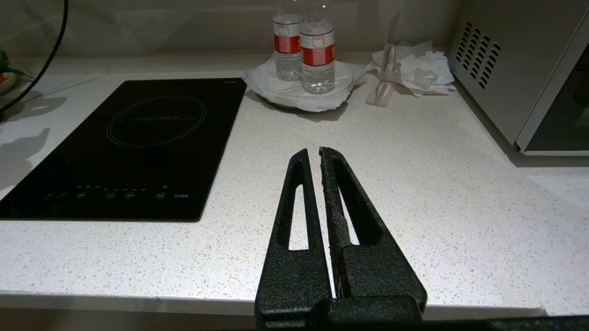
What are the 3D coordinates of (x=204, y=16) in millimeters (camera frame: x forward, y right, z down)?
(685, -205, -340)

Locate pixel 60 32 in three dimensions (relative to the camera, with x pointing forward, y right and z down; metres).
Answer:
(0.654, -0.511, -0.291)

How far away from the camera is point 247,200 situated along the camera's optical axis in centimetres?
42.4

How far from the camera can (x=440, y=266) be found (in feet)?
1.113

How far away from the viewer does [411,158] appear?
0.478 metres

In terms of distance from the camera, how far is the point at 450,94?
2.036 feet

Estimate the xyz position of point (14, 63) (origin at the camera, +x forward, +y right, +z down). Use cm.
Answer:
(78.3, -72.9, -26.5)

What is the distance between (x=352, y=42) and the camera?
28.78 inches

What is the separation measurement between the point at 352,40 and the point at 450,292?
604mm

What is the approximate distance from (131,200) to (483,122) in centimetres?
60.6

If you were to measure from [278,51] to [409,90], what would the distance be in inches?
11.37

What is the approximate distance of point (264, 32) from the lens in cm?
70.4

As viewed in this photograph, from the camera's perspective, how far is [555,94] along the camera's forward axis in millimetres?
389

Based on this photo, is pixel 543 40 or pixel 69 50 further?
pixel 69 50

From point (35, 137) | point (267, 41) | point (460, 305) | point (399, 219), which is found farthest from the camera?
point (267, 41)

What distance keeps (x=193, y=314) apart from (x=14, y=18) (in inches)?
32.93

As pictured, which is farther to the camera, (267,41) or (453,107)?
(267,41)

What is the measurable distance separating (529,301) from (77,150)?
68.0 cm

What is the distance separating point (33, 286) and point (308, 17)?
547 millimetres

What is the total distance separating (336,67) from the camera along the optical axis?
636 millimetres

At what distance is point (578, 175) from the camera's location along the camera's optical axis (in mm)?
441

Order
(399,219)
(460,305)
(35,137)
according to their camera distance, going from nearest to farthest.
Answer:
(460,305) < (399,219) < (35,137)

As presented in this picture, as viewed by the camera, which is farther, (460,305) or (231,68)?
(231,68)
